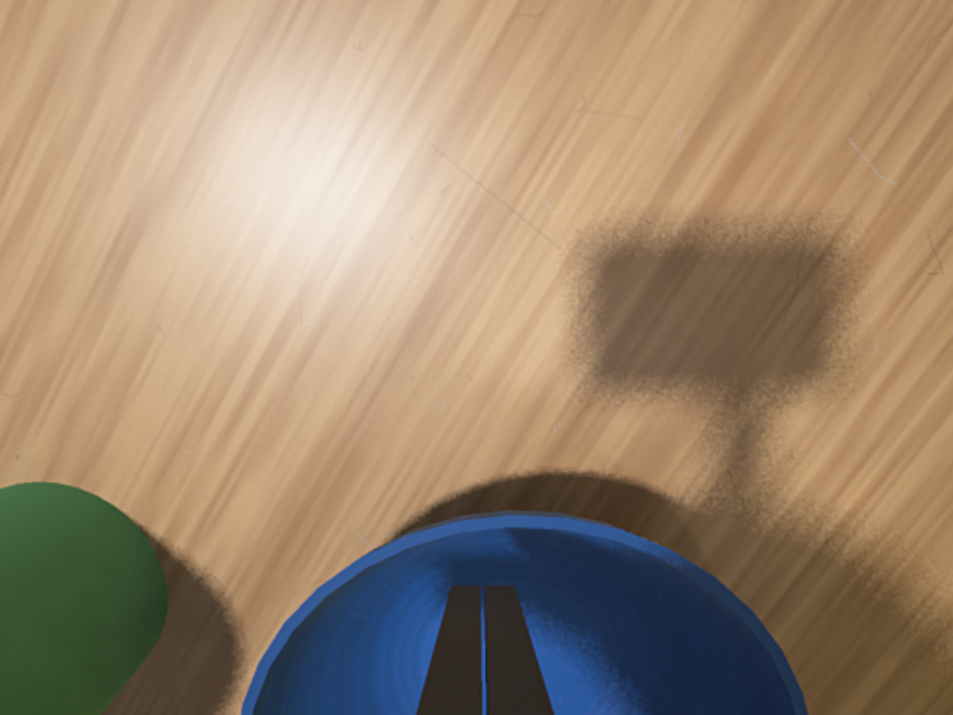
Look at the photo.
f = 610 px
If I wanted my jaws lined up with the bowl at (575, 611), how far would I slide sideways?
3.1 cm to the right.

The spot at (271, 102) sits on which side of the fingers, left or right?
Left.

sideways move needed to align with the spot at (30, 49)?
13.0 cm to the left.

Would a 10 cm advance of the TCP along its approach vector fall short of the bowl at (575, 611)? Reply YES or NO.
NO.

